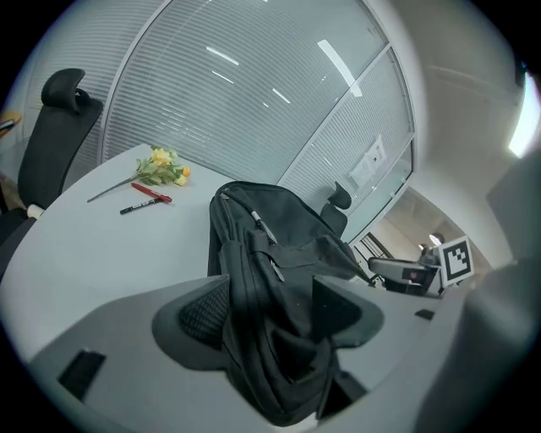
**In this picture, how far from the camera is the spot at pixel x=366, y=193 in metres? No need to be exact.**
1.23 m

**In this picture, how far from the camera is the spot at pixel x=289, y=129 in metres? No need to be exact.**
0.63 m

**In this picture, how far from the camera is the spot at pixel x=292, y=112 in metres? No need to be exact.**
0.57 m

**In this picture, how far from the camera is the spot at pixel x=368, y=150 in metres? No need to be exact.**
0.87 m

**In this picture, how far from the camera is the spot at pixel x=275, y=201 in metres? No need to be exact.**
0.34 m

**In this picture, how far from the camera is the spot at pixel x=389, y=231 in metres? No need to be exact.**
3.58 m

**What's the distance between the spot at pixel x=389, y=231 and the spot at pixel x=176, y=237 in metres? No need to be exact.**
5.56 m

**Tell me how far into the scene the spot at pixel x=176, y=237 sits, measured from the camera. I need it in metres. No need to be exact.**
0.24 m

